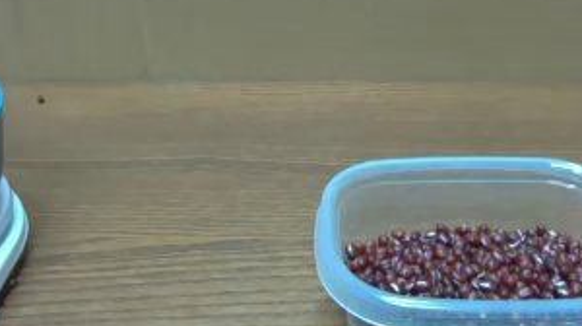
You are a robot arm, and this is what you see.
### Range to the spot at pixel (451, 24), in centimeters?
59.1

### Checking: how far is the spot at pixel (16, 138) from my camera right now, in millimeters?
538

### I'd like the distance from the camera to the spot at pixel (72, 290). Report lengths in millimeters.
379

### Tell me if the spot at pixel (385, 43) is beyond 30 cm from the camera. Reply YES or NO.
YES

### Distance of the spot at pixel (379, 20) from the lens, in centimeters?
59.3

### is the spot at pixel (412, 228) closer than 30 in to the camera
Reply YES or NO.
YES

